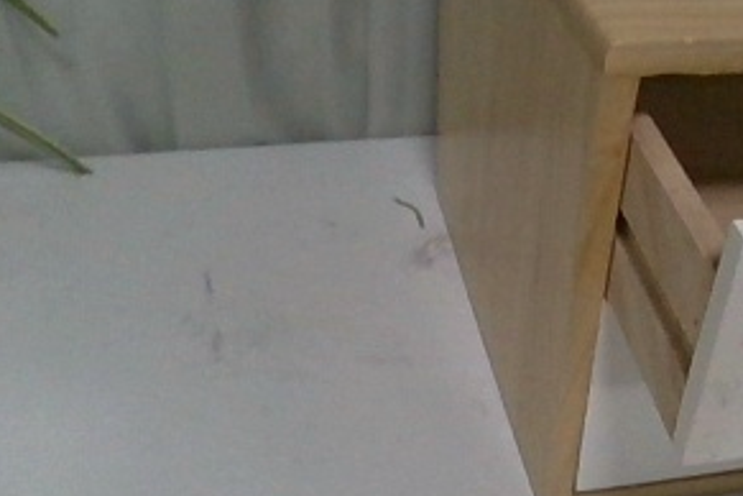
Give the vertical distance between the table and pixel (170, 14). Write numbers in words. nine centimetres
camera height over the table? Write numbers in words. thirty-three centimetres
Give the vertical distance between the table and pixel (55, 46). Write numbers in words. seven centimetres
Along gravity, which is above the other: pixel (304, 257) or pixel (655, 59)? pixel (655, 59)
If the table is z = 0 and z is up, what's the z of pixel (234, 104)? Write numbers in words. three centimetres
